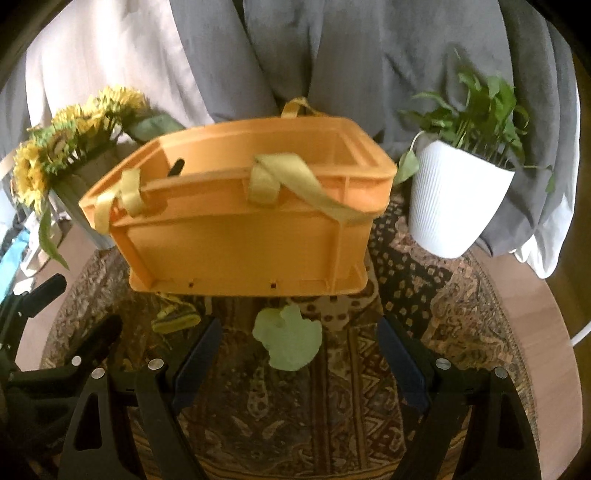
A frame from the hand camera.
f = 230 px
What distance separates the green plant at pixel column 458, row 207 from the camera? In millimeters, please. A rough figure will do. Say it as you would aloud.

Two hundred sixteen millimetres.

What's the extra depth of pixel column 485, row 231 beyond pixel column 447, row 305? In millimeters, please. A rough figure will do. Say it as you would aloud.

Fifty-eight millimetres.

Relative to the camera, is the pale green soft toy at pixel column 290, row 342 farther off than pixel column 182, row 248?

Nope.

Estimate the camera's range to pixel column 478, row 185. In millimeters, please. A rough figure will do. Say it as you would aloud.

One hundred eighty-two millimetres.

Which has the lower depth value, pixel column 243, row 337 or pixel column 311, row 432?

Pixel column 311, row 432.

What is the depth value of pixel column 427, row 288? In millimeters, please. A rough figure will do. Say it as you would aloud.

Two hundred forty-four millimetres.

